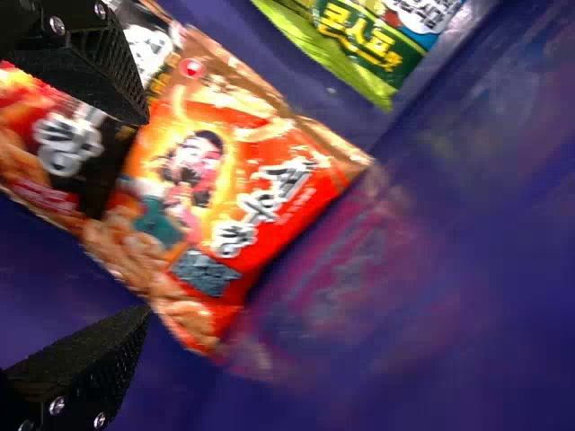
1. Next: the spot at (x=80, y=198) or the green bag near (x=359, y=45), which is closer to the camera?
A: the green bag near (x=359, y=45)
B: the spot at (x=80, y=198)
A
2. For the log: distance between the spot at (x=382, y=142) and the spot at (x=95, y=170)?
A: 1.8 inches
B: 5.3 inches
C: 9.2 inches
D: 3.1 inches
C
3. Please give distance of the spot at (x=191, y=285) from the spot at (x=230, y=97).
A: 2.1 inches
B: 10.2 inches
C: 3.5 inches
D: 6.0 inches
D
